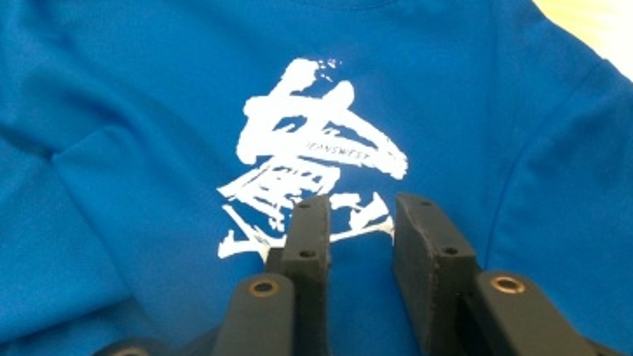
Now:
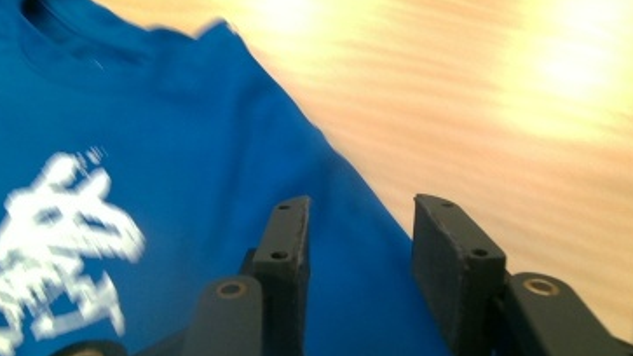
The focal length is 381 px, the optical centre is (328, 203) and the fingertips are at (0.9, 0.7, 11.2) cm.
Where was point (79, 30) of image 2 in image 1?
out of view
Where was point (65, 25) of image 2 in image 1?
out of view
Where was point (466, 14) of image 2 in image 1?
out of view
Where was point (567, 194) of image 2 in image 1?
out of view
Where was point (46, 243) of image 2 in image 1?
[298, 153]
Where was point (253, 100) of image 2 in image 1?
[512, 26]
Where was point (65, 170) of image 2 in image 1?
[308, 76]
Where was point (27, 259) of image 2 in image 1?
[280, 168]
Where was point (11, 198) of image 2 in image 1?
[250, 103]
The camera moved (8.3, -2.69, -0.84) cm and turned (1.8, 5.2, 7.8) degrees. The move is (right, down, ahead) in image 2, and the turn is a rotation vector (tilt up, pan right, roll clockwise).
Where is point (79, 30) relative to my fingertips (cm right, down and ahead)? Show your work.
In image 1: out of view, so can't triangulate
Estimated depth ≈ 20.8 cm
Right of the camera ≈ -13.8 cm
Down from the camera ≈ -9.6 cm
From the fingertips = (right, down, depth) - fingertips = (-13.8, -9.6, 20.8) - (0.9, 0.7, 11.2) = (-14.7, -10.3, 9.6) cm
If I closed now, would that point be between the fingertips? no
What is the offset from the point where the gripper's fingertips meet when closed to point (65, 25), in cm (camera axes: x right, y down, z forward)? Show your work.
In image 1: out of view, so can't triangulate
Estimated depth ≈ 21.1 cm
Right of the camera ≈ -14.8 cm
Down from the camera ≈ -10.0 cm
From the fingertips = (right, down, depth) - fingertips = (-14.8, -10.0, 21.1) - (0.9, 0.7, 11.2) = (-15.7, -10.7, 9.9) cm
If I closed now, would that point be between the fingertips? no
